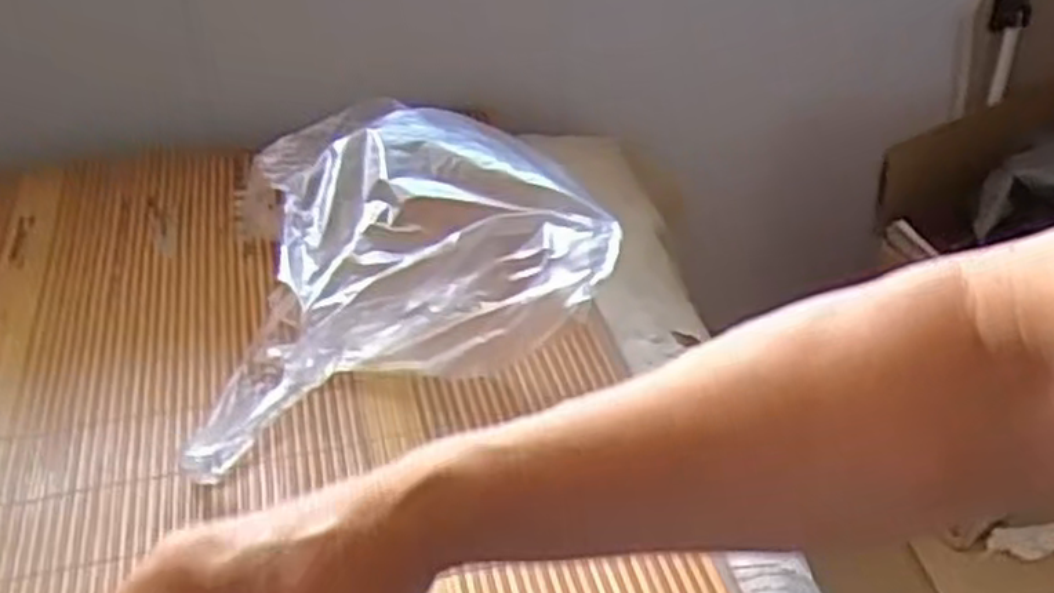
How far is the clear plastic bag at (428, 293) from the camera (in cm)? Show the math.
Edges: (185, 445), (613, 271)
Real size ≈ 36.8 cm
Size in pixels = √((613 - 185)² + (445 - 271)²) = 462 px
Focal length ≈ 1020 px
Depth = focal length · real size / size in pixels = 1020 · 36.8 / 462 = 81.2 cm
